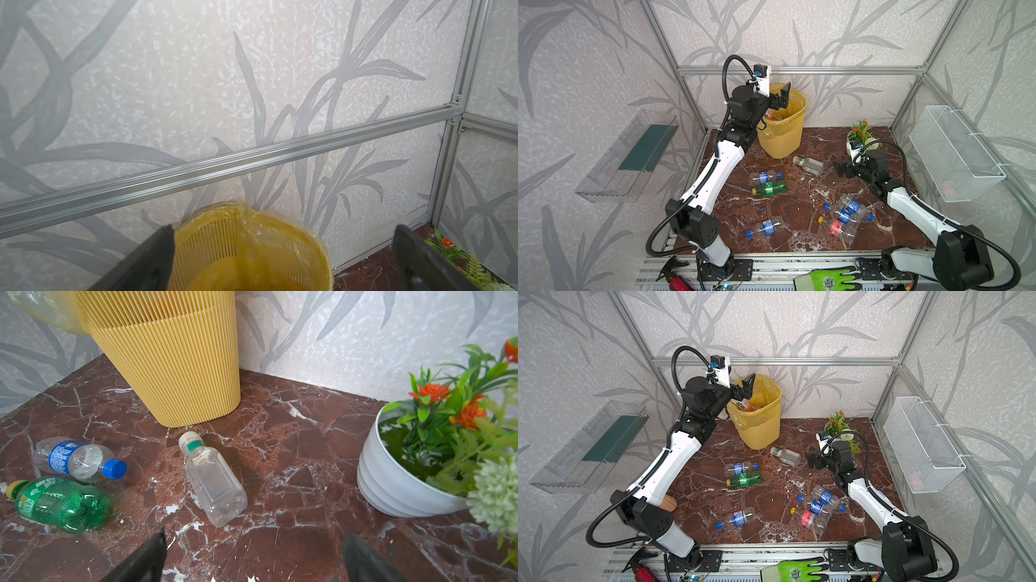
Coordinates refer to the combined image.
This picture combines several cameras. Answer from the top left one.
Q1. How far does the yellow ribbed bin @ column 252, row 258 lie from the point of view of this shot (cm)? Roughly is fine. Just the number.
A1. 41

Q2. What would it take, sideways and vertically, for the arm to point at the yellow ribbed bin @ column 252, row 258 (cm)? Roughly is fine. Just the number. Positive means left and down.
A2. [5, 32]

